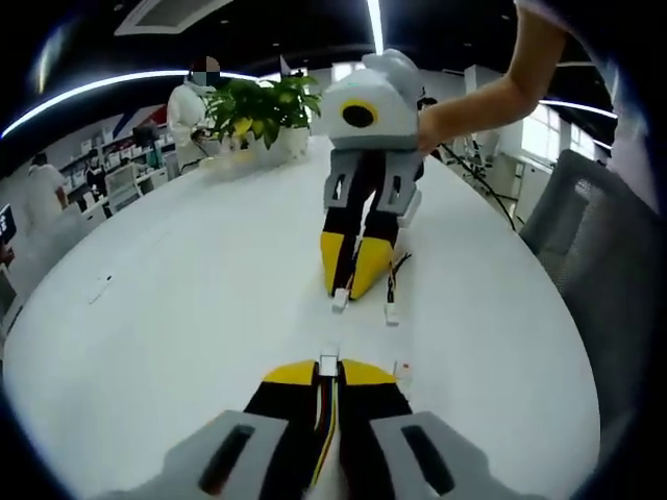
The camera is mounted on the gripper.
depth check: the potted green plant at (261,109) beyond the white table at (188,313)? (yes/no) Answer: yes
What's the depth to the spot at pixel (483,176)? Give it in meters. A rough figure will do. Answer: 2.67 m
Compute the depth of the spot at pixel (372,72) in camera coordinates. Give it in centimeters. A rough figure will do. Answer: 12 cm
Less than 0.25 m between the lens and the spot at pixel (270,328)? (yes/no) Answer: yes
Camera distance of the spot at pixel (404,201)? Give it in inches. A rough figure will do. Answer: 6 in
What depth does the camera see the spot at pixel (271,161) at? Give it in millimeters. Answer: 604 mm
